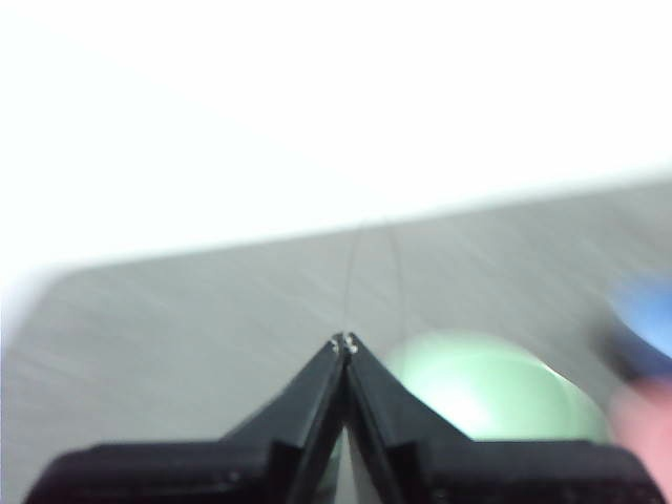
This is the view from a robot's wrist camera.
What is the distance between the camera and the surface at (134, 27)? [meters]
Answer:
0.672 metres
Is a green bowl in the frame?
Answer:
yes
